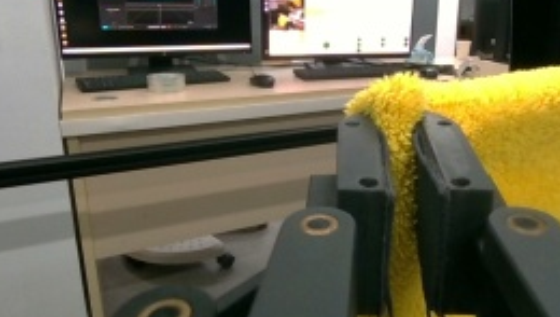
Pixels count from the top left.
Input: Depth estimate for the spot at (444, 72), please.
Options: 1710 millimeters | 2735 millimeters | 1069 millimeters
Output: 1710 millimeters
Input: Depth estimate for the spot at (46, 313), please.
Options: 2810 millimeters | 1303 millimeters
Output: 1303 millimeters
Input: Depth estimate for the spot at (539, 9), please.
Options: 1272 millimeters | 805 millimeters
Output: 1272 millimeters
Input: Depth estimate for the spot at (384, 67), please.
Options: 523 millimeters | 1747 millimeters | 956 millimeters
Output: 1747 millimeters
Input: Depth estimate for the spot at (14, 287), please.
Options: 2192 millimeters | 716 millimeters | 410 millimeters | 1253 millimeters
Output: 1253 millimeters
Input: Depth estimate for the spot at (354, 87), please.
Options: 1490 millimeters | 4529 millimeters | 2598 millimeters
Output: 1490 millimeters
